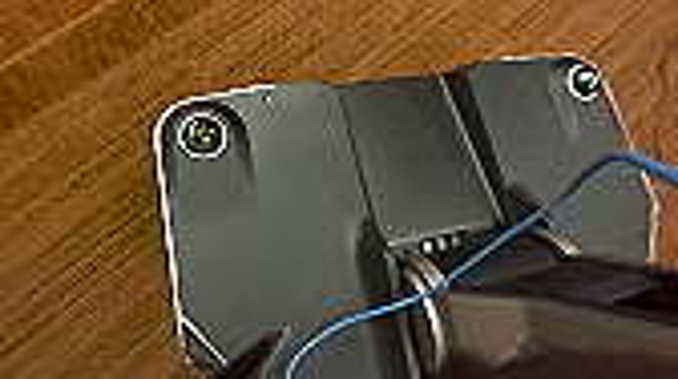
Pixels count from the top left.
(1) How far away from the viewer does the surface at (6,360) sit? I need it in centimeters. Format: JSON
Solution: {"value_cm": 53.4}
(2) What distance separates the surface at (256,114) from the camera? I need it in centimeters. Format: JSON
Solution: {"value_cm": 44.7}
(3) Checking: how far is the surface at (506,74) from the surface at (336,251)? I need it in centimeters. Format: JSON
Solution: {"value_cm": 38.5}
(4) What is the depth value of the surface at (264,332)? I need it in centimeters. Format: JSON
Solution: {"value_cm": 37.8}
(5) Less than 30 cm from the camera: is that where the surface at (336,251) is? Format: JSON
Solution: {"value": false}
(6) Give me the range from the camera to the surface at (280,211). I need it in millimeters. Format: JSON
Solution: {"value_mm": 424}
